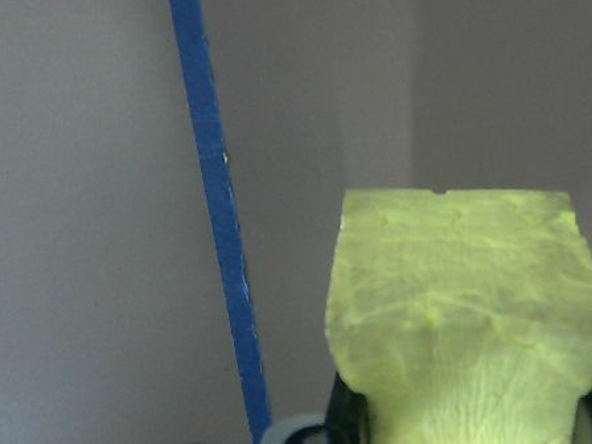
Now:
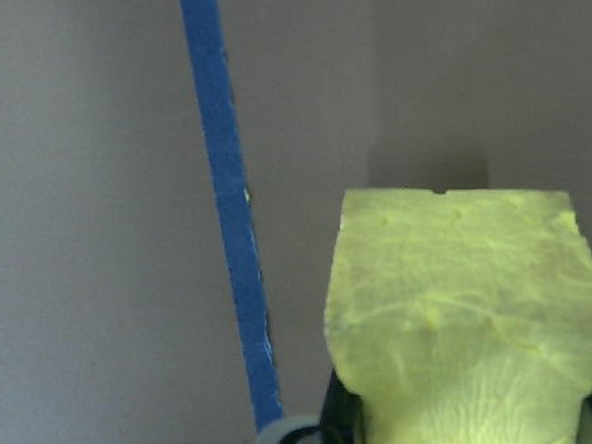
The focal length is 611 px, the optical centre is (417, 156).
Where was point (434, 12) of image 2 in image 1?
[377, 5]
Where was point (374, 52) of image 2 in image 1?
[329, 38]
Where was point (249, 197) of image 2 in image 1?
[227, 159]
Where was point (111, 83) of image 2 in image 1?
[111, 65]
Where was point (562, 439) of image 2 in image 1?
moved
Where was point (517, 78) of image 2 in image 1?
[447, 59]
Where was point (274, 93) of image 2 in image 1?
[247, 72]
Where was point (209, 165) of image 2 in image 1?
[193, 133]
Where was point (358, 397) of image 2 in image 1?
moved
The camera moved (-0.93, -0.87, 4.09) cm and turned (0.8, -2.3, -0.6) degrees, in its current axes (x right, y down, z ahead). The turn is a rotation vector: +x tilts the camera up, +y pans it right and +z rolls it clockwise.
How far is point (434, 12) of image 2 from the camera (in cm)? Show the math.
In image 1: (377, 5)
Lens distortion: small
Corrected for the turn = (377, 5) rotated by (-0.8, 2.3, 0.6) degrees = (403, 14)
Disparity in x = 403 - 434 = -31 px
Pixels from centre = 403 - 417 = -14 px
Depth = (focal length · move right - pixels from centre · move ahead) / disparity = (611 · (-0.93) - (-14) · 4.09) / (-31) = (-568.23 - (-57.26)) / (-31) = -510.97 / (-31) = 16.5 cm
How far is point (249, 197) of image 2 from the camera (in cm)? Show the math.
In image 1: (227, 159)
Lens distortion: small
Corrected for the turn = (227, 159) rotated by (-0.8, 2.3, 0.6) degrees = (253, 166)
Disparity in y = 166 - 197 = -31 px
Pixels from centre = 166 - 156 = 10 px
Depth = (focal length · move down - pixels from centre · move ahead) / disparity = (611 · (-0.87) - 10 · 4.09) / (-31) = (-531.57 - 40.9) / (-31) = -572.47 / (-31) = 18.5 cm
